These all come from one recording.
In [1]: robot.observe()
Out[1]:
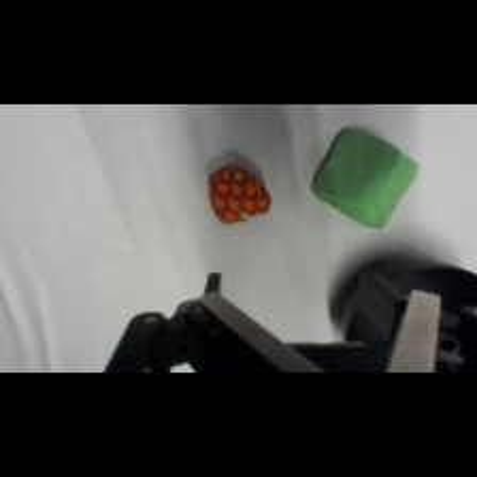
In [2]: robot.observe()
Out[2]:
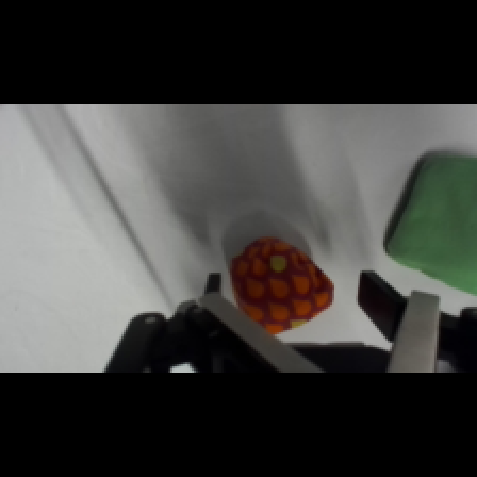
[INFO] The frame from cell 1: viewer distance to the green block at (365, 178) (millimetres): 263
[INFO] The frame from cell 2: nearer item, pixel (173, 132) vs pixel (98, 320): pixel (173, 132)
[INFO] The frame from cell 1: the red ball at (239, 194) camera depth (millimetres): 256
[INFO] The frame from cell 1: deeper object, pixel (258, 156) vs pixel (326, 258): pixel (326, 258)
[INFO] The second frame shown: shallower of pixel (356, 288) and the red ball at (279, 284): red ball at (279, 284)
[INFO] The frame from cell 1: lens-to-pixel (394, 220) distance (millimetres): 317
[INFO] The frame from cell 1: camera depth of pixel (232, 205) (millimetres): 257
